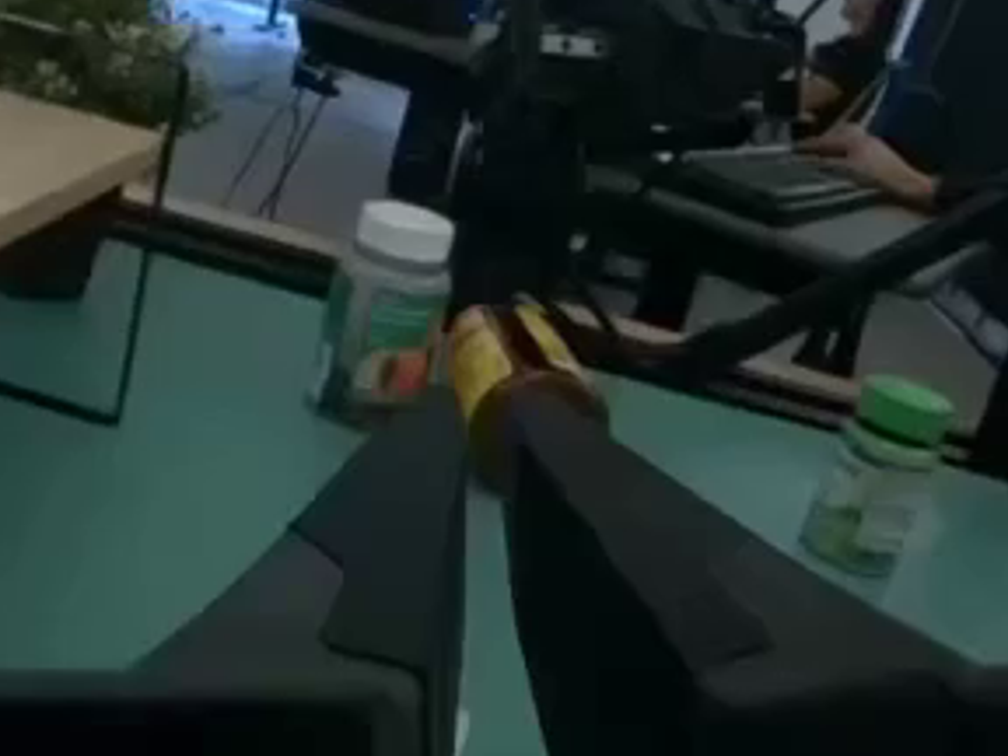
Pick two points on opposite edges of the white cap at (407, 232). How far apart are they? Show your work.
True size ≈ 4.8 cm
Edges: (363, 218), (449, 247)
Size in pixels = √((449 − 363)² + (247 − 218)²) = 91 px
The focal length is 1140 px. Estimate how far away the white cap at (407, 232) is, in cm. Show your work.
Distance = focal length × true size / size in pixels = 1140 × 4.8 / 91 = 60.1 cm
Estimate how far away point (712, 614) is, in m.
0.063
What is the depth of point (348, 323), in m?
0.597
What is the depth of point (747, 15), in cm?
57.4
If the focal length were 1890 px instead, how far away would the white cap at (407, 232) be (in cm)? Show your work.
Distance = focal length × true size / size in pixels = 1890 × 4.8 / 91 = 99.7 cm
